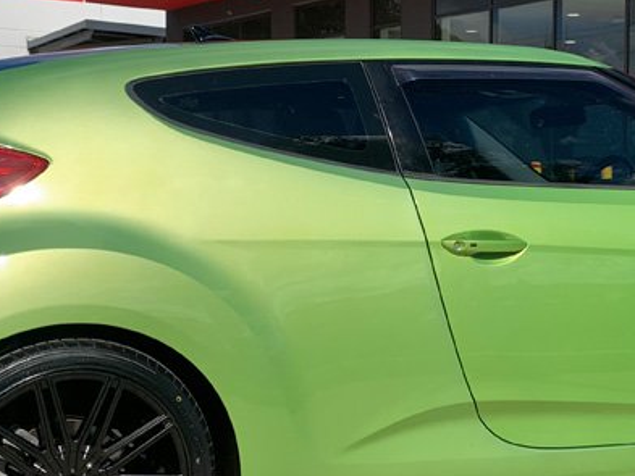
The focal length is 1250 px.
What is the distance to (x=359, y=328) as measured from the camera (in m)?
3.26

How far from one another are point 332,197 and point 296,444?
2.15 ft

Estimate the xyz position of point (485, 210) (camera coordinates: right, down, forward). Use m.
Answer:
(0.47, -0.08, 3.44)

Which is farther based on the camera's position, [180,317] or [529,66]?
[529,66]

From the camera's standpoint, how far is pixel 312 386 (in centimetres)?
323

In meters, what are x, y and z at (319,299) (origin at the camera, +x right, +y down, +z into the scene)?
(0.00, 0.16, 3.23)

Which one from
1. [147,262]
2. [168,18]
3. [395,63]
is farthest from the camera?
[168,18]

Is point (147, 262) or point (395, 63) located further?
point (395, 63)

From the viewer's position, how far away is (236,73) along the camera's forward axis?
344 cm

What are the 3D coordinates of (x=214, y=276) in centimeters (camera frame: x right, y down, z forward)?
(-26, 10, 314)

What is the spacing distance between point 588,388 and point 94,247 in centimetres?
145

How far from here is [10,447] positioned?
9.76 ft

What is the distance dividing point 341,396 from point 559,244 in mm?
770

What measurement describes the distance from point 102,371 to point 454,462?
1012mm

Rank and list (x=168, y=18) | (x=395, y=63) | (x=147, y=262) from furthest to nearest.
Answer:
(x=168, y=18)
(x=395, y=63)
(x=147, y=262)

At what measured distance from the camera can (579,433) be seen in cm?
352

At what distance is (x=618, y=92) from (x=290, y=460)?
1631 millimetres

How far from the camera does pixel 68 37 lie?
29.7 m

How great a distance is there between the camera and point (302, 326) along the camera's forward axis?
10.5 feet

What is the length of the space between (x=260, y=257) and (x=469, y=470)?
2.78ft

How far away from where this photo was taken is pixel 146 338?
10.2 ft

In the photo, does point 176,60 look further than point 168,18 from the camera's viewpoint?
No

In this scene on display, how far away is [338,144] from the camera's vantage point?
3.43m
